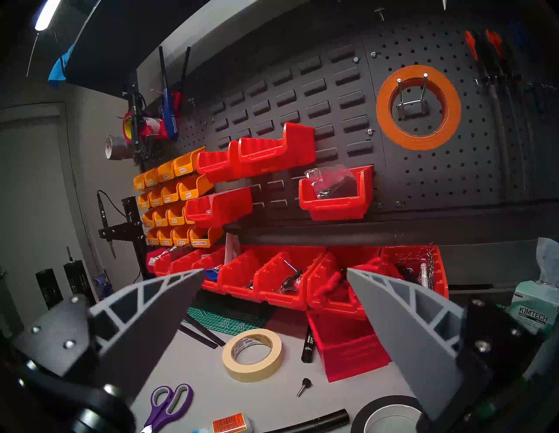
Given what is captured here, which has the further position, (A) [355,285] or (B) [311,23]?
(B) [311,23]

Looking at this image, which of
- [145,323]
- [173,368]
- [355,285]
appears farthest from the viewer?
[173,368]

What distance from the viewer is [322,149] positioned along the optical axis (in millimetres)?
470

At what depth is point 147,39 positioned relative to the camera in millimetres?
608

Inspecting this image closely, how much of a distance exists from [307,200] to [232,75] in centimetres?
44.4

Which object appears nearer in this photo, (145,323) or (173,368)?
(145,323)

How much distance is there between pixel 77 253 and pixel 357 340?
2511 millimetres

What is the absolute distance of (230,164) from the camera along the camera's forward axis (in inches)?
16.10

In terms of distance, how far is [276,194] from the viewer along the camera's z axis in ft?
1.837

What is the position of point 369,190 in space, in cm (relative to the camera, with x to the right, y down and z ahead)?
(16.1, -4.2, 35.8)

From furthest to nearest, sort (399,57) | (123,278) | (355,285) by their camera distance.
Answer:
(123,278) > (399,57) > (355,285)

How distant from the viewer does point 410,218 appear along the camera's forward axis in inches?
16.10

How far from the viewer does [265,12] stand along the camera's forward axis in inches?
22.00

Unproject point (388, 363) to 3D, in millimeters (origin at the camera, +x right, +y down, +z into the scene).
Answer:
(189, 249, 314)

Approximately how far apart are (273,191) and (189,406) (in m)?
0.484

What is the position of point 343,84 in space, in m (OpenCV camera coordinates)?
(0.141, -0.272, 0.415)

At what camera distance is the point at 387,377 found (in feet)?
0.947

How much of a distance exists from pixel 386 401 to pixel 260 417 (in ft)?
0.588

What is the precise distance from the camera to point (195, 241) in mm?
659

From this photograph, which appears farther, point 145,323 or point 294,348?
point 294,348

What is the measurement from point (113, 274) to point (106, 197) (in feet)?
2.578

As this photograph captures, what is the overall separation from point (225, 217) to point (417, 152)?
42.9 cm

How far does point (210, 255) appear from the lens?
1.887 ft
